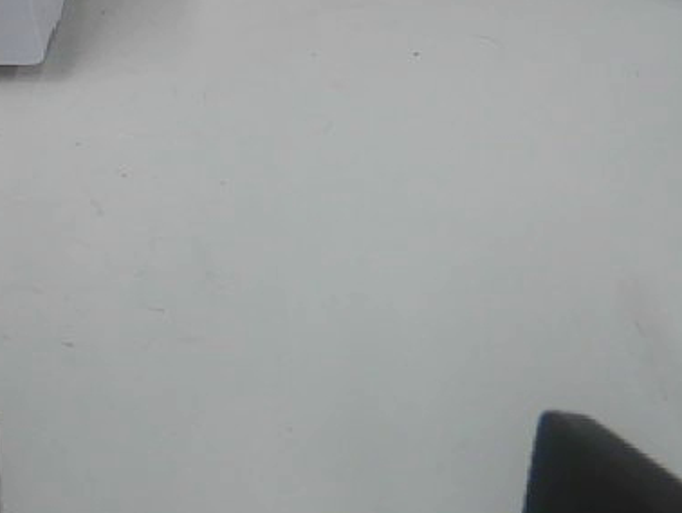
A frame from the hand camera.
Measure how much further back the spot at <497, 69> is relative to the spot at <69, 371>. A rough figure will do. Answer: Roughly 149mm
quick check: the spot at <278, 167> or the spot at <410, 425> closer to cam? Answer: The spot at <410, 425>
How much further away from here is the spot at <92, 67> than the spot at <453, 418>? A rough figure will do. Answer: Roughly 132mm
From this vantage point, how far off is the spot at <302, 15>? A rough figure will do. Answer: Roughly 572mm
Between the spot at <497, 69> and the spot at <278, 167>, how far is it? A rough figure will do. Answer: Roughly 155mm
